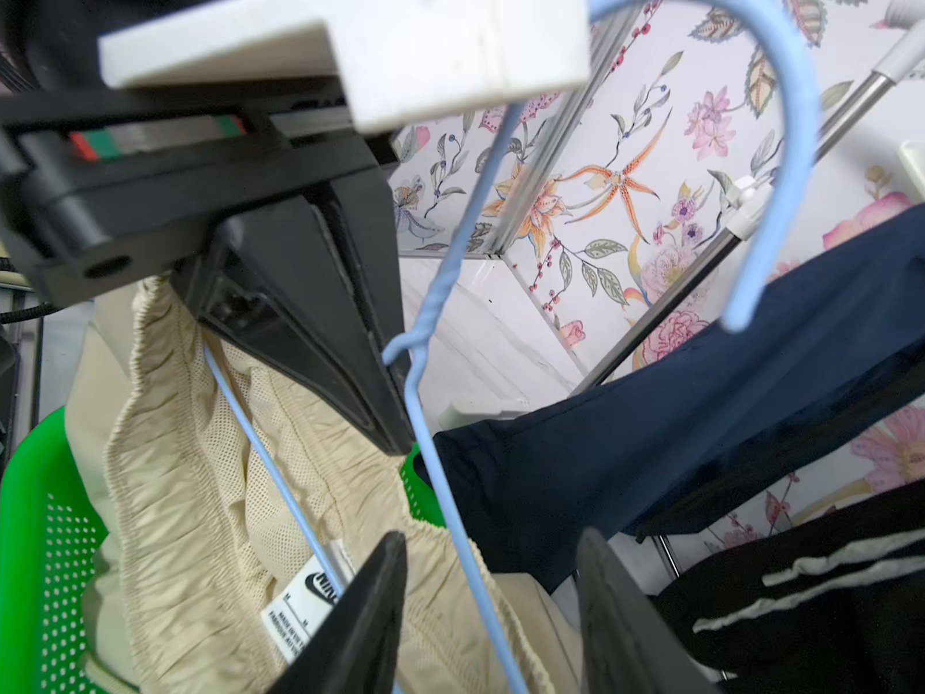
Give the distance from the end effector fingertips to the basket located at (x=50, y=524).
32.7 cm

